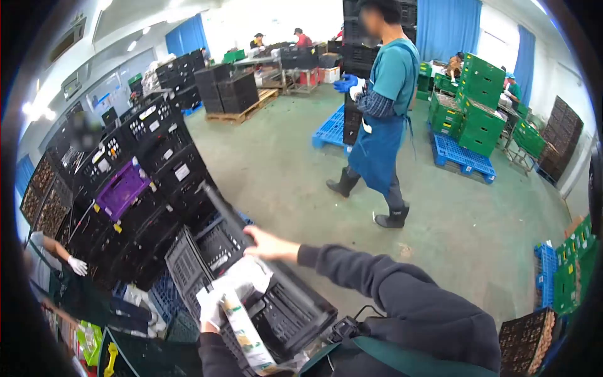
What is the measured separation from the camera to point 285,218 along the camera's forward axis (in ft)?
5.27

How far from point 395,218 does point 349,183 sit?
18.11 inches

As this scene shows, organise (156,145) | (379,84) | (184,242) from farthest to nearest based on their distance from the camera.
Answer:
1. (156,145)
2. (379,84)
3. (184,242)

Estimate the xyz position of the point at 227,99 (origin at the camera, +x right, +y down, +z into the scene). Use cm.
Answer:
(-118.9, -129.4, 237.4)

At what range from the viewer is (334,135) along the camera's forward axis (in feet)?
6.63

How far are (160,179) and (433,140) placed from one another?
265.2 centimetres

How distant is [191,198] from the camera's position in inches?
47.64

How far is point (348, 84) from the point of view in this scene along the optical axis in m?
1.02

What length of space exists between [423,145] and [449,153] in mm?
379

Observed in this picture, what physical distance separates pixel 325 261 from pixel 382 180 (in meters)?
0.88

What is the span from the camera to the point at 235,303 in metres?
0.42

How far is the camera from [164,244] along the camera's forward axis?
1094mm

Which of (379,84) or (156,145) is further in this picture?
(156,145)

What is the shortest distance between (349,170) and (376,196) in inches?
16.90

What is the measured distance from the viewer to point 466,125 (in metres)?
1.58

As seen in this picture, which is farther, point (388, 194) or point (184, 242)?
point (388, 194)

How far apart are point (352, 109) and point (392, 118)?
913 millimetres

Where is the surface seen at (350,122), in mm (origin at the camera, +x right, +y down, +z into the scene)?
(377, -639, 1721)

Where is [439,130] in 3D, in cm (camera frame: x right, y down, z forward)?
(155.0, -71.6, 187.1)

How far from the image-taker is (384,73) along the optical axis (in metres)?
0.64

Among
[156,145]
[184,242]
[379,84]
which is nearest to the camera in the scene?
[184,242]

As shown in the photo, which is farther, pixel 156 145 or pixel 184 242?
pixel 156 145

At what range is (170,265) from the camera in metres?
0.56
